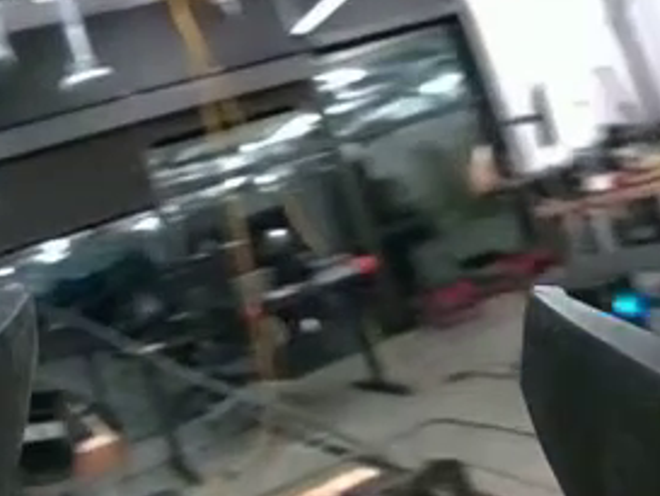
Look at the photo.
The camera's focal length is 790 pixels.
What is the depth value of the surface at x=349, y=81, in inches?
185.8 in
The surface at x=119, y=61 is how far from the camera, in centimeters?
416.6 cm
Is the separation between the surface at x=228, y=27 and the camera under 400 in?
yep
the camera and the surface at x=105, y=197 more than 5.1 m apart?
nope
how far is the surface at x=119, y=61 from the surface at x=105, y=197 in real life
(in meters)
0.789 m
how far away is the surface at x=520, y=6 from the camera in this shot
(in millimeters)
4460 mm
